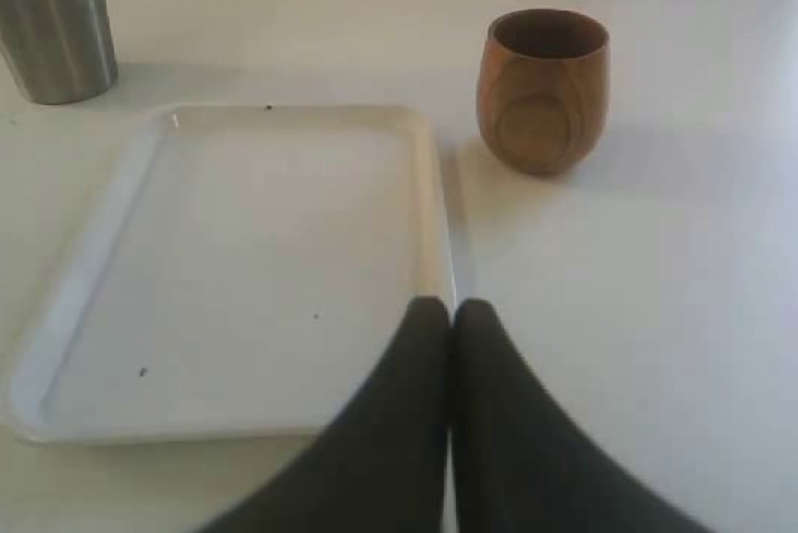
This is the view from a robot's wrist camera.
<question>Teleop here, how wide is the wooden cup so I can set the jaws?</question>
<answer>7.6cm</answer>
